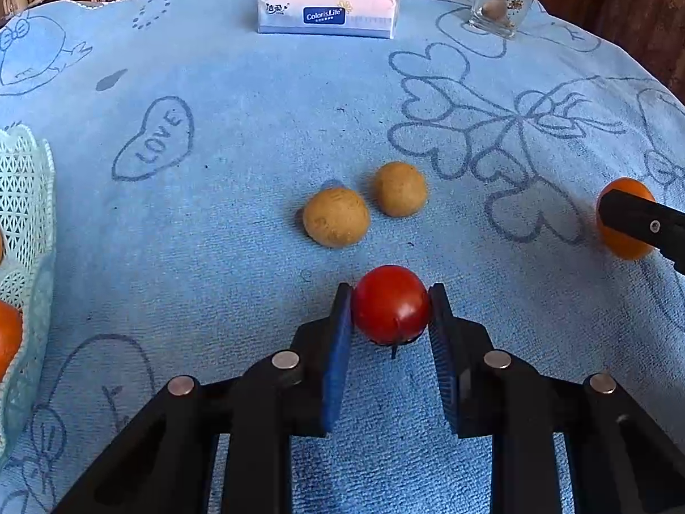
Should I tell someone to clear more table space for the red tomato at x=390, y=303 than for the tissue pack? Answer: No.
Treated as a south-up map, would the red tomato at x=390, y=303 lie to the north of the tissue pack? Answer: Yes.
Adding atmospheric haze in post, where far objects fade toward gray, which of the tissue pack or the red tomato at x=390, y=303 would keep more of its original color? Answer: The red tomato.
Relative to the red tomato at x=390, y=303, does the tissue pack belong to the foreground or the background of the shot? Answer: The background.
